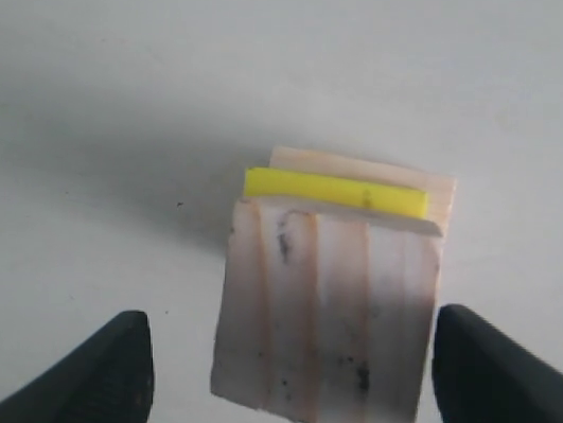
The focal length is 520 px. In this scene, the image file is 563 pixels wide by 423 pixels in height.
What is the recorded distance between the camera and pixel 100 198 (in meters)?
0.35

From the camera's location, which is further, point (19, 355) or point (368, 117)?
point (19, 355)

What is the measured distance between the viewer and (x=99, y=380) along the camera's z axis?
0.09m

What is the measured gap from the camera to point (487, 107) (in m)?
0.29

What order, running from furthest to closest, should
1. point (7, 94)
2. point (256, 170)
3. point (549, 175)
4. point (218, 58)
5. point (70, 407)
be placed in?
point (7, 94)
point (218, 58)
point (549, 175)
point (256, 170)
point (70, 407)

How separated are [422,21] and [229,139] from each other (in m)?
0.13

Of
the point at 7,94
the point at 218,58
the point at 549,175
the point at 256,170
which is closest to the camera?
the point at 256,170

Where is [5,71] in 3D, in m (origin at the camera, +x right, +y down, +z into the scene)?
(-0.188, -0.096, 0.360)

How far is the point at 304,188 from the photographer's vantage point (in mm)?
175

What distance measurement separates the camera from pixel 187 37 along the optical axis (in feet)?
1.08

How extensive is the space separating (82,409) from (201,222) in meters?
0.25

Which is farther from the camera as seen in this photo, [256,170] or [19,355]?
[19,355]

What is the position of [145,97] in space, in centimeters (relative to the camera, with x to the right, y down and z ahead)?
(-8.7, -7.4, 33.7)

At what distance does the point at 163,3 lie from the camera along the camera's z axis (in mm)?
330

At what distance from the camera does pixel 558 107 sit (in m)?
0.28

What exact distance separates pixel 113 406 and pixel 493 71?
0.868 feet

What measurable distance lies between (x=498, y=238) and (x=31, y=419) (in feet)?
0.87

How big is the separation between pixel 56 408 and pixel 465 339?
72 millimetres

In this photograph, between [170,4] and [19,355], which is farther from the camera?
[19,355]

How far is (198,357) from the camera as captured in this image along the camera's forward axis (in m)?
0.34

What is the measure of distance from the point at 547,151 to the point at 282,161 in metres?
0.15

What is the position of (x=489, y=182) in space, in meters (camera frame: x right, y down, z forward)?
(0.115, -0.016, 0.290)

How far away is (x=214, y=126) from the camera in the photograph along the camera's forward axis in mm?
327
